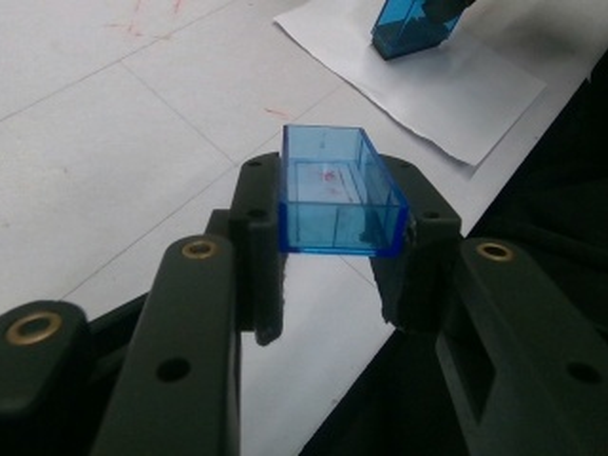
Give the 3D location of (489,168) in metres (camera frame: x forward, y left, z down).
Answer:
(0.234, -0.104, -0.034)

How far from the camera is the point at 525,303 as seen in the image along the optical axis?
6.8cm

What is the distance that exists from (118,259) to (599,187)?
11.03 inches

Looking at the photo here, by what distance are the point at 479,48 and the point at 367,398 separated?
0.241m

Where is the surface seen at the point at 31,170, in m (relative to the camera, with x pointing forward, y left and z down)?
(0.182, 0.123, -0.026)

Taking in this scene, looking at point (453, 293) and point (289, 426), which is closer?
point (453, 293)

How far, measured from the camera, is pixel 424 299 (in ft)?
0.305

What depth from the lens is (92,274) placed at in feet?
0.546

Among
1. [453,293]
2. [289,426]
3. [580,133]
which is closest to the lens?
[453,293]

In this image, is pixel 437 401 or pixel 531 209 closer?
pixel 437 401

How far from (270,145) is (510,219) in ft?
0.482

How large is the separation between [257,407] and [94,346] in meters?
0.102

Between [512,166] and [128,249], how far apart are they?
0.689 feet

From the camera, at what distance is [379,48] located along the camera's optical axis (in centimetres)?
25.5

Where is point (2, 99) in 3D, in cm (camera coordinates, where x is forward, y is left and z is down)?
(19.6, 14.7, -6.3)

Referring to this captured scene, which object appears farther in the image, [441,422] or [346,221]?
[441,422]

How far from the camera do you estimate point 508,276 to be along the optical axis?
7.4 centimetres

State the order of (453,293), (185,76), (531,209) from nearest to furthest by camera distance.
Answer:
(453,293), (185,76), (531,209)

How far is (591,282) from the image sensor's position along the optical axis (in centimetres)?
22.0

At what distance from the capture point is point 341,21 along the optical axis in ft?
0.876

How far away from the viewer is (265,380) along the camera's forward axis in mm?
160

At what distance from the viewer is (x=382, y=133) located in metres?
0.231

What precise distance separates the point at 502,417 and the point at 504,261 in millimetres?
29
